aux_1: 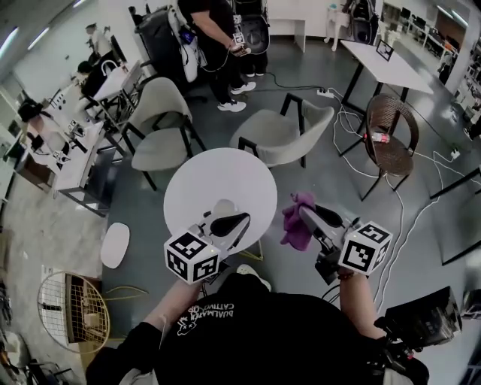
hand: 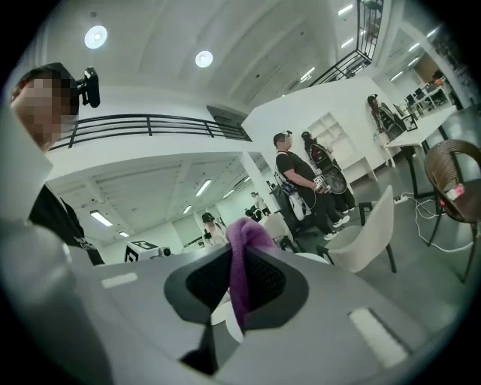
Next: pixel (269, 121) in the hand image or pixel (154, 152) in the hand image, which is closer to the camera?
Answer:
Pixel (154, 152) in the hand image.
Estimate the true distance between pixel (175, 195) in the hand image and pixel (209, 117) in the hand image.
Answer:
2.95 meters.
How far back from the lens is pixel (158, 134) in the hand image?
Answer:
1.95 meters.
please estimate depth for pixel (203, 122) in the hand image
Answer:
2.94 meters.
